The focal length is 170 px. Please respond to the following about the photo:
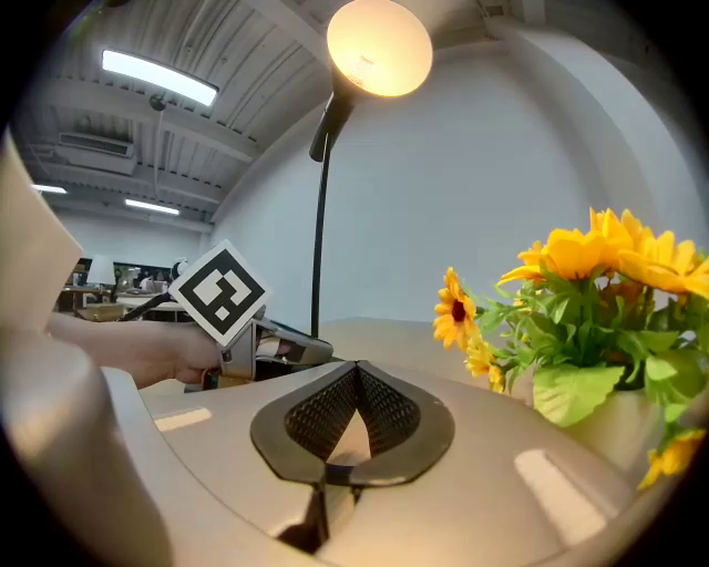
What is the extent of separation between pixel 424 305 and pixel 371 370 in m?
0.662

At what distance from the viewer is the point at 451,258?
0.639m

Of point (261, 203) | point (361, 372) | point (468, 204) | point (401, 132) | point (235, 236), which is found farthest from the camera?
point (235, 236)

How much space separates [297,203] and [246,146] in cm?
195.7

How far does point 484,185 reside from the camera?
0.569 m

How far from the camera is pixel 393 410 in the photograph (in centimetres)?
6.5

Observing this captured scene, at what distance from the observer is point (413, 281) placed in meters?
0.719

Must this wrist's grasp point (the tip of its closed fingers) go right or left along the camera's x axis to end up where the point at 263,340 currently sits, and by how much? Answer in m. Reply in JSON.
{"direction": "left", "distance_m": 0.076}

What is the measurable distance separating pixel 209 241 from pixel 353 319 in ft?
15.869

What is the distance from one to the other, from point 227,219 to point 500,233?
3743 mm

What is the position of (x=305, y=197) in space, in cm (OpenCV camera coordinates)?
(-42.2, -68.5, 128.2)

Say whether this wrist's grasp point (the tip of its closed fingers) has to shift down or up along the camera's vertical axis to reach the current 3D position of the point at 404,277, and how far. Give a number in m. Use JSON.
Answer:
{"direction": "up", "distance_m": 0.064}

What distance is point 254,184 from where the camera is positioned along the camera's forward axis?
6.534 feet

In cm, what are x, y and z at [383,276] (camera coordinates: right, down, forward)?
(13.6, -1.7, 80.1)

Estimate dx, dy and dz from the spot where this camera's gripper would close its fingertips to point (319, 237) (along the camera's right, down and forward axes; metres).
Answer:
(-0.049, -0.118, 0.143)

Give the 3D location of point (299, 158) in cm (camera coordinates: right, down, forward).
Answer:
(-55.6, -119.9, 140.1)

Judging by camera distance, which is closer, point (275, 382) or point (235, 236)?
point (275, 382)

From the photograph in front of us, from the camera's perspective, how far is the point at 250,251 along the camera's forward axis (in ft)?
5.928

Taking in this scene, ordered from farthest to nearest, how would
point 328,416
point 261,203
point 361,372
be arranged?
1. point 261,203
2. point 361,372
3. point 328,416

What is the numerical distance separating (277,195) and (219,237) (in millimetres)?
2346

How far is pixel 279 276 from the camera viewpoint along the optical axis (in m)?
1.409

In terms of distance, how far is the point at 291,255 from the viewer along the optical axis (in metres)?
1.321

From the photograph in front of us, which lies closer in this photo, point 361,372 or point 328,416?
point 328,416

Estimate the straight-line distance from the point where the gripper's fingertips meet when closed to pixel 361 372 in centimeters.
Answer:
1.8

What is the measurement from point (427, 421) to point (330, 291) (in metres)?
0.964

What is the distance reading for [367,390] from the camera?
0.281 feet

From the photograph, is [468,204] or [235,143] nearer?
[468,204]
